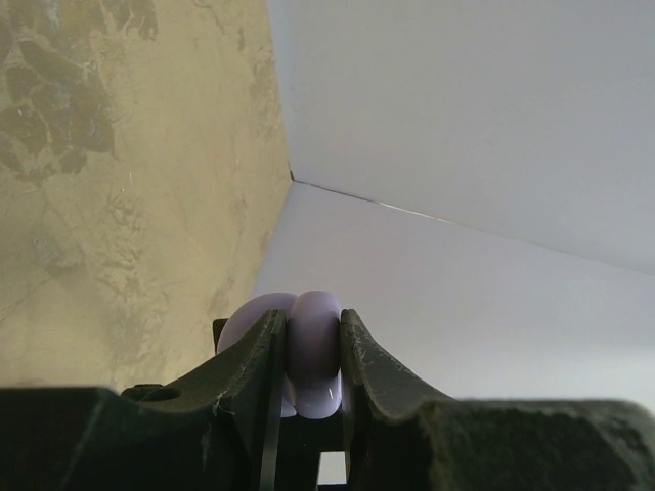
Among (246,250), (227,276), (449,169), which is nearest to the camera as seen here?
(227,276)

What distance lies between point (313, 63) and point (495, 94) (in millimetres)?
244

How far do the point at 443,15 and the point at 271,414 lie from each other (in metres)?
0.46

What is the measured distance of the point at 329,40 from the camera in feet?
1.64

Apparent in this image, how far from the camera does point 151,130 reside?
0.30 meters

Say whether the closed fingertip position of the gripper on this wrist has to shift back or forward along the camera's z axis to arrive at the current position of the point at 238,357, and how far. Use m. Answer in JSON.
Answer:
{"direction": "back", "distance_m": 0.055}

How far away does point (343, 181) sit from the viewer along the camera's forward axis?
0.80m

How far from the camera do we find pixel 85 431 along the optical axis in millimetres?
31

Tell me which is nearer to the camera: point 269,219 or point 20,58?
point 20,58

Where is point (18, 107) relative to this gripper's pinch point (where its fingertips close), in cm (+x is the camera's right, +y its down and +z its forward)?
(-14.3, -9.3, 4.1)

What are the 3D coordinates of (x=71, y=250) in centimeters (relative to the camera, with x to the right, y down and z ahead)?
(-16.5, 0.1, 24.8)

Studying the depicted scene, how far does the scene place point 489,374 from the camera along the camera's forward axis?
0.72 meters

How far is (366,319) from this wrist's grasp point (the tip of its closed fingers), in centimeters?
61.0

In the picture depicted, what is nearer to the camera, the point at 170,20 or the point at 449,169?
the point at 170,20

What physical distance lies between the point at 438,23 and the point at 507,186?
1.085ft

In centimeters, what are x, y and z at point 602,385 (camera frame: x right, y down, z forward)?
(49.3, 24.9, 71.9)

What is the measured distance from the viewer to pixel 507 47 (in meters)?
0.44

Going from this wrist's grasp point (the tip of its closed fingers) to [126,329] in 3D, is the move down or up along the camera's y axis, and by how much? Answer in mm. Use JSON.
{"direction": "down", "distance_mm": 44}

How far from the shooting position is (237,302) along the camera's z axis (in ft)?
2.16

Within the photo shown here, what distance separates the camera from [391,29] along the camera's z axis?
0.46m

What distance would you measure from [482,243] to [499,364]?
24.1 cm

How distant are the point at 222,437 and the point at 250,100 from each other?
0.47 meters

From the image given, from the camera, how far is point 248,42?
42.3cm

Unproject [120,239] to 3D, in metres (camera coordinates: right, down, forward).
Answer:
(-0.159, -0.007, 0.296)

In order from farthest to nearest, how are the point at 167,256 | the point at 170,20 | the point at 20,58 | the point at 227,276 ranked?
the point at 227,276 > the point at 167,256 > the point at 170,20 > the point at 20,58

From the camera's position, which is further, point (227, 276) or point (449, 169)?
point (449, 169)

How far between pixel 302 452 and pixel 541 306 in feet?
2.29
